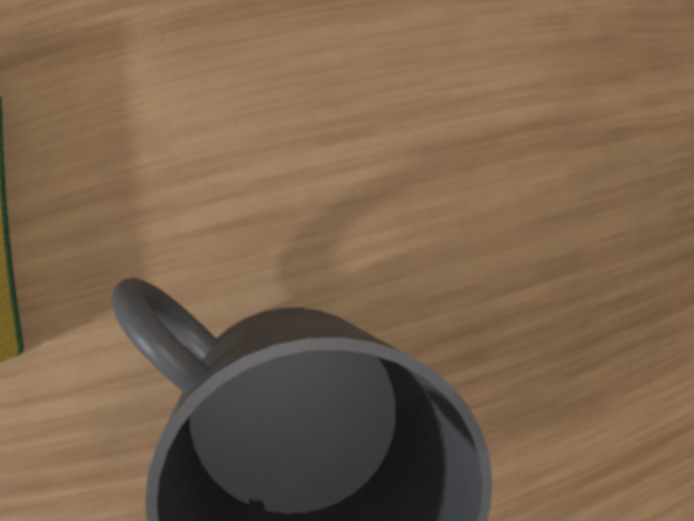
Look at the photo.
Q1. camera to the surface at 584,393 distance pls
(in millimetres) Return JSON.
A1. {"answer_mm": 255}

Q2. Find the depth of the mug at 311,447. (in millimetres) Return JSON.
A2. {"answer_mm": 228}

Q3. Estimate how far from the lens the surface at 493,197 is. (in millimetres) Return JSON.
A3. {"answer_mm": 247}

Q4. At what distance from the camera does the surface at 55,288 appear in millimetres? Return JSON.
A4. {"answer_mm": 213}

